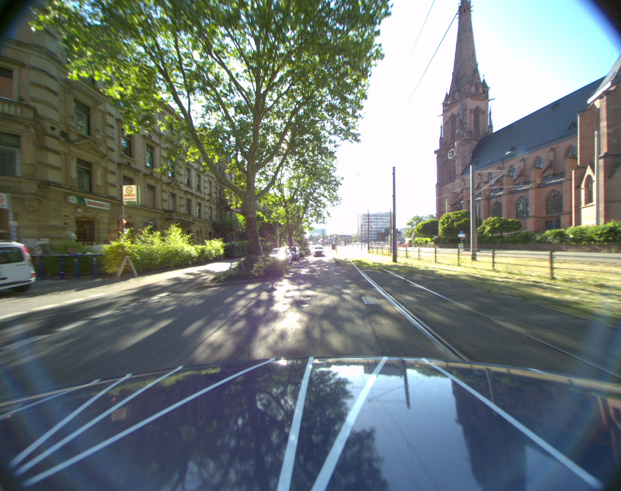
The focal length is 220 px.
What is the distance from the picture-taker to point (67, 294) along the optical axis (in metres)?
7.55

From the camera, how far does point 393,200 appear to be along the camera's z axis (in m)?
17.2

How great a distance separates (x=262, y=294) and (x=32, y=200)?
1399cm

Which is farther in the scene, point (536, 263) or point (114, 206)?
point (114, 206)

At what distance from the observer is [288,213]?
30.4 metres

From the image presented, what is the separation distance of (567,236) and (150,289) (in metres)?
41.3

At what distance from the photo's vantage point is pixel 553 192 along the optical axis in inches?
1597

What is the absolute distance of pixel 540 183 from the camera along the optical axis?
138 feet

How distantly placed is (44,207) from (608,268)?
2681 centimetres

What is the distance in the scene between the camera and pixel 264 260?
38.7ft

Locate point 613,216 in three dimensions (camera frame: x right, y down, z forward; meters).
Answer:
(30.91, -3.22, 22.35)

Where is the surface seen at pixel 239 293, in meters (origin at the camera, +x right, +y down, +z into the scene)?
(-2.53, 1.60, 7.61)

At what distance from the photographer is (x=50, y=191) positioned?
40.8ft

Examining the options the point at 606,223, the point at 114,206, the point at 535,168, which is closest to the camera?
the point at 114,206

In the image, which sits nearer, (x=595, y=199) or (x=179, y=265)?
(x=179, y=265)

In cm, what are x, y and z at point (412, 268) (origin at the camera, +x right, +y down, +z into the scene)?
(437, 88, 947)

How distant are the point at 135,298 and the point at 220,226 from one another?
92.2ft

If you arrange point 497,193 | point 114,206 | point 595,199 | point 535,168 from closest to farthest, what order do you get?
1. point 114,206
2. point 595,199
3. point 535,168
4. point 497,193

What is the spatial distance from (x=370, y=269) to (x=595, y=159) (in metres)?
34.5

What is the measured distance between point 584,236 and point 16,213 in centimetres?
4837

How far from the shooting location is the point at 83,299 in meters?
6.92

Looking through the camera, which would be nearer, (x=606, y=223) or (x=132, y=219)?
(x=132, y=219)

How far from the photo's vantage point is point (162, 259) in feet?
44.3
